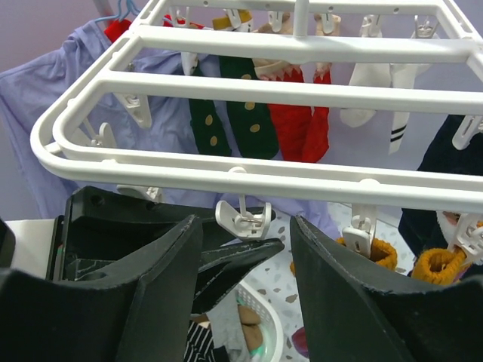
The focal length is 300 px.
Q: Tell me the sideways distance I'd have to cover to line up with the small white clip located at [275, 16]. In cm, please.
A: Right by 3.7 centimeters
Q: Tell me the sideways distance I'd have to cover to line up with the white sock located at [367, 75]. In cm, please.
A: Right by 18.3 centimeters
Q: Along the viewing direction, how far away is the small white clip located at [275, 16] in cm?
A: 37.4 centimeters
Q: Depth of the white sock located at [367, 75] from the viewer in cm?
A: 44.7 centimeters
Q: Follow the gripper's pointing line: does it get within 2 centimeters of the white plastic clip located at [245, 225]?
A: Nope
